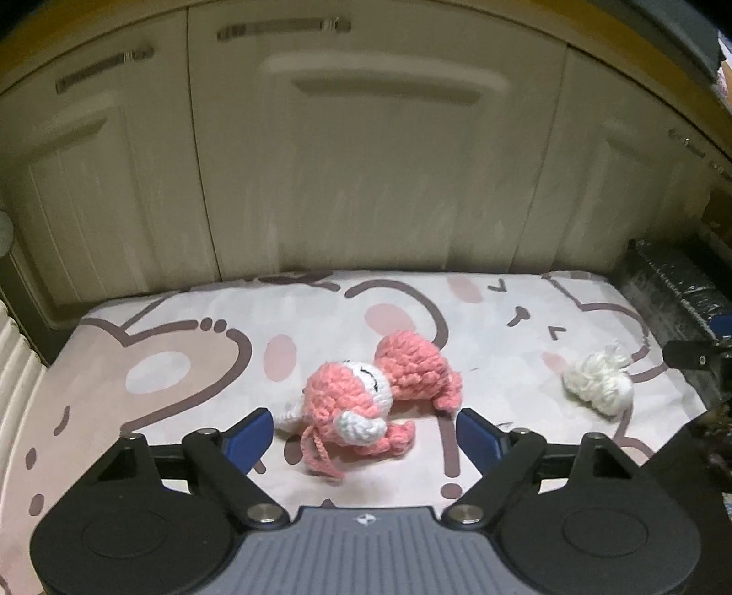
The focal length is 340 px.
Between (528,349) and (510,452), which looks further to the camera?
(528,349)

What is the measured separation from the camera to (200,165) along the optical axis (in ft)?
0.849

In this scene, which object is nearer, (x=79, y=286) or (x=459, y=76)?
(x=459, y=76)

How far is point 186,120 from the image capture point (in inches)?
8.84

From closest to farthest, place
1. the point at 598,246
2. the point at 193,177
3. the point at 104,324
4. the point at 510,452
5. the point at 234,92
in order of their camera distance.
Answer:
the point at 510,452 < the point at 234,92 < the point at 193,177 < the point at 104,324 < the point at 598,246

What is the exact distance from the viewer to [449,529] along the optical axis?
0.058 metres

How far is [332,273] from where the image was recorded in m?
0.360

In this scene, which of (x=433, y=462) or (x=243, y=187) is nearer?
(x=433, y=462)

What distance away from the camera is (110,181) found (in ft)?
0.786

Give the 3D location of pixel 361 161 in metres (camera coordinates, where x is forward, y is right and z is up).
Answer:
(0.287, -0.003, 0.159)

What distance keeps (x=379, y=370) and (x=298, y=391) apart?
6.8 centimetres

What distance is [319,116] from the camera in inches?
9.84

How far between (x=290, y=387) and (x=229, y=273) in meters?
0.166

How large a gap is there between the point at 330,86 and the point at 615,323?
41.5 cm

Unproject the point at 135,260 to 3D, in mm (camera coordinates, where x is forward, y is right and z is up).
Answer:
(308, -253, 81)

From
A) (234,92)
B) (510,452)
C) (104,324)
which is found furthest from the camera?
(104,324)

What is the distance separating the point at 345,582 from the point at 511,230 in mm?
400

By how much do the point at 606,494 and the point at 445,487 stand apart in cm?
16.3

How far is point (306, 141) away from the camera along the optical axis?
26.5 cm

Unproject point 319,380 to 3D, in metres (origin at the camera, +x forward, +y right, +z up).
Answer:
(0.201, -0.027, -0.028)

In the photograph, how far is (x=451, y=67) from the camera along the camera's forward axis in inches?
8.88

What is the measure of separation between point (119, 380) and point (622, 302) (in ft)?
2.000

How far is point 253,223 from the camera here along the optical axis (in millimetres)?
314
